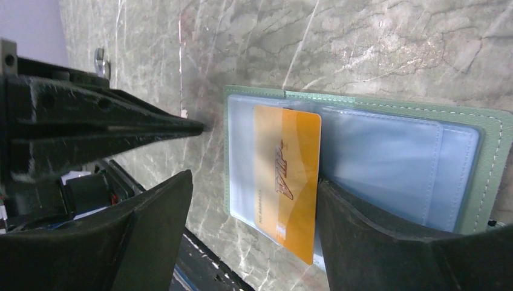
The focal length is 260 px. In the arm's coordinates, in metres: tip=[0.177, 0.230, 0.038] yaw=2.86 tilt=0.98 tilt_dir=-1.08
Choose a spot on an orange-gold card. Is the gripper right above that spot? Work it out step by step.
Orange-gold card: pixel (287, 128)
Where the gripper would land: (276, 169)
Offset right in the picture ≈ 0.008 m
Offset up in the picture ≈ 0.026 m
Picture right, in the arm's axes = (cos(yaw), sin(yaw)) = (cos(2.86), sin(2.86)) = (-0.961, 0.278)
Picture up, in the arm's axes = (-sin(yaw), cos(yaw)) = (-0.278, -0.961)
Move = offset right · picture right + offset up · picture up = 0.008 · (-0.961, 0.278) + 0.026 · (-0.278, -0.961) = (-0.015, -0.023) m
New position = tip + move = (0.177, 0.230) + (-0.015, -0.023) = (0.162, 0.207) m
Length of the move = √((-0.015)² + (-0.023)²) = 0.027 m
Lined up (within 0.02 m)? 0.027 ≥ 0.02, so no
